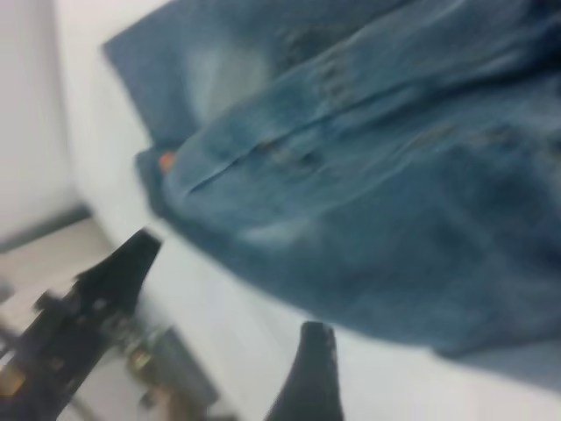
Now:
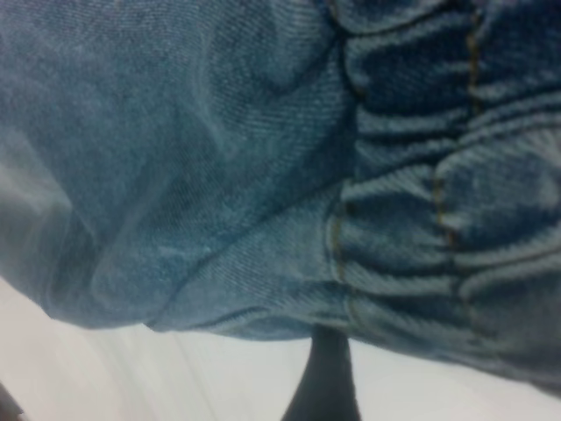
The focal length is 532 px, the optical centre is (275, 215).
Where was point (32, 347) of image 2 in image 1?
[243, 340]
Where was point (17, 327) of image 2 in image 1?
[233, 322]
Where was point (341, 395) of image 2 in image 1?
on the gripper
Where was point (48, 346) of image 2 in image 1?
[259, 339]
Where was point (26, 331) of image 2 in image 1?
[240, 326]
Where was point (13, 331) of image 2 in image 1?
[227, 326]
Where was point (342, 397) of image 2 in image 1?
on the gripper
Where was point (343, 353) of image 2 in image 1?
on the gripper
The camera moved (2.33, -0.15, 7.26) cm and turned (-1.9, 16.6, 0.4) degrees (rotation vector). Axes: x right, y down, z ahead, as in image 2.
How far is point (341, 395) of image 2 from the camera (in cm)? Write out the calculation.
In image 1: it moves with the camera, so can't triangulate
Depth: about 9.2 cm
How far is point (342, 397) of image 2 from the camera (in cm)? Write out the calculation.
In image 1: it moves with the camera, so can't triangulate
Depth: about 9.1 cm
